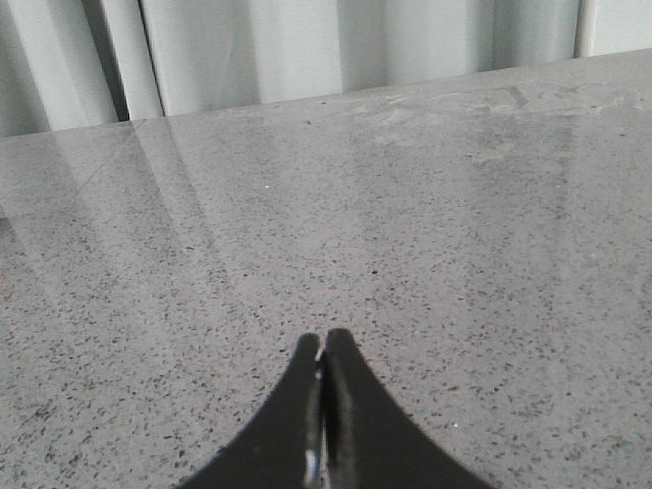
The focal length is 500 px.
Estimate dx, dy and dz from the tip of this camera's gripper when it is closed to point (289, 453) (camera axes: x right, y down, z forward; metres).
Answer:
(-0.007, -0.002, -0.049)

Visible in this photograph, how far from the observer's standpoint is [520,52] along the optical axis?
63.8 centimetres

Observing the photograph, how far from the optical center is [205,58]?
61.8cm

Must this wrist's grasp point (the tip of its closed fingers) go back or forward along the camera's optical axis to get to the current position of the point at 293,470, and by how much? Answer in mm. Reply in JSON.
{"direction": "back", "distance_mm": 53}

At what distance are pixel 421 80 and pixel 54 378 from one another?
544mm

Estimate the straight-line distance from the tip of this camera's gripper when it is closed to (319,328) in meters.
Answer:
0.126

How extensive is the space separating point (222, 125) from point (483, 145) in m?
0.294

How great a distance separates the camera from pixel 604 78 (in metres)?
0.539

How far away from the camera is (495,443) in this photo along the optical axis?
0.579 ft

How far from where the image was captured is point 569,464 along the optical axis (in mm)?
167

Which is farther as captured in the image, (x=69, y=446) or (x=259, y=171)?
(x=259, y=171)

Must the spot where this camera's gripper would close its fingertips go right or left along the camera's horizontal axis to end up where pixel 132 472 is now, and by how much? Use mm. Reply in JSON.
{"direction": "left", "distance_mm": 72}

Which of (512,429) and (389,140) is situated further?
(389,140)

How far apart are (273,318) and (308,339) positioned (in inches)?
5.80

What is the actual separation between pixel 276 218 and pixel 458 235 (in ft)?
0.411

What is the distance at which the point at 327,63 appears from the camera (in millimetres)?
625

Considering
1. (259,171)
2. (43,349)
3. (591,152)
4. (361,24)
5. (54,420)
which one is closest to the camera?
(54,420)

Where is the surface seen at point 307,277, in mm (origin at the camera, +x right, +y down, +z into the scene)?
(-9, 25, 281)

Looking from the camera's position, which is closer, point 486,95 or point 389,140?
point 389,140

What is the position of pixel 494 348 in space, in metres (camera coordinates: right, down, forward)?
(0.074, 0.050, 0.216)

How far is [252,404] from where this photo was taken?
20.6 centimetres

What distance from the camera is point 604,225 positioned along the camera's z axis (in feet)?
0.954

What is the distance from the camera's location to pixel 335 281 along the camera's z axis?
0.274 m

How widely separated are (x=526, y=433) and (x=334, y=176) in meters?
0.262

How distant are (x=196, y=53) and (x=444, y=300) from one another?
49.1 cm

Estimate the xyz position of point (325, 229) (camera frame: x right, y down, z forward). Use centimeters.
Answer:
(0.2, -0.2, 32.8)

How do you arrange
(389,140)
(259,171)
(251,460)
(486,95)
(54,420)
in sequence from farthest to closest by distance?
(486,95), (389,140), (259,171), (54,420), (251,460)
